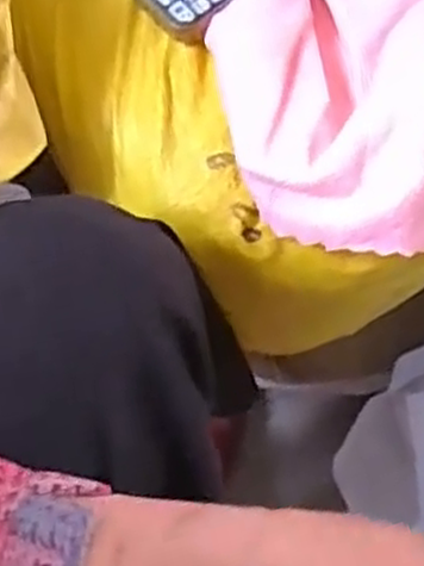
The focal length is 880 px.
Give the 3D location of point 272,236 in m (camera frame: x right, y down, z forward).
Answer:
(0.031, -0.024, 0.452)

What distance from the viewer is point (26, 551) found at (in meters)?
0.27

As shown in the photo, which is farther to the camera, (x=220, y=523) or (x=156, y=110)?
(x=156, y=110)

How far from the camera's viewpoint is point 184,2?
459mm

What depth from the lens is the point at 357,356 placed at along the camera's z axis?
2.070 ft

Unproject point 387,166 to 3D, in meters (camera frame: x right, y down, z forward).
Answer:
(0.085, -0.057, 0.421)

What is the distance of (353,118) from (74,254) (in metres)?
0.15

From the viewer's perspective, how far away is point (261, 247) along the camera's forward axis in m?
0.46

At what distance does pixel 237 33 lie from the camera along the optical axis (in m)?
0.45

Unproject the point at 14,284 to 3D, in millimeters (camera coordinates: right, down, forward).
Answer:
(-84, 0, 375)

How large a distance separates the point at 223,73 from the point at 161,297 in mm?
131

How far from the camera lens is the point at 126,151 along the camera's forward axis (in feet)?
1.57

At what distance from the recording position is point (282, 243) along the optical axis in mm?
449

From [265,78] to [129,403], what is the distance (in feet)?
0.58

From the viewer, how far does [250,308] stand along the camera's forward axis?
498 mm

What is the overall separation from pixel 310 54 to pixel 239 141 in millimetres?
59

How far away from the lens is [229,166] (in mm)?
448

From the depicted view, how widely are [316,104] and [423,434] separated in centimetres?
27.8

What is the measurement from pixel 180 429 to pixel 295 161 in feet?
0.47
